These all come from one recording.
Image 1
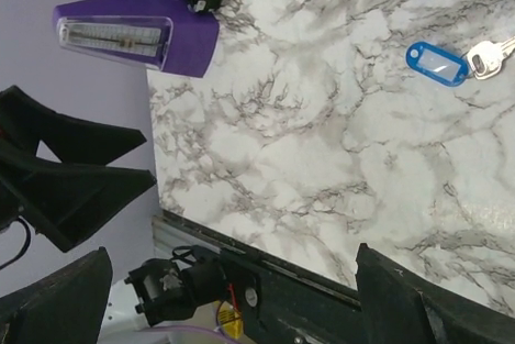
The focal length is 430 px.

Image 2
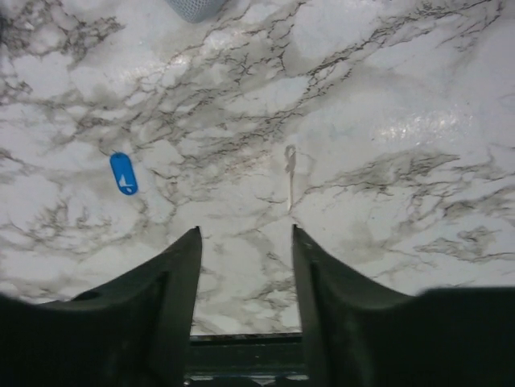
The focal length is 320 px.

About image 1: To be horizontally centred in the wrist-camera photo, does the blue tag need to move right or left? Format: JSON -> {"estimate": "left"}
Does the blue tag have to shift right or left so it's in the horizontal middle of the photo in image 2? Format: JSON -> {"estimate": "right"}
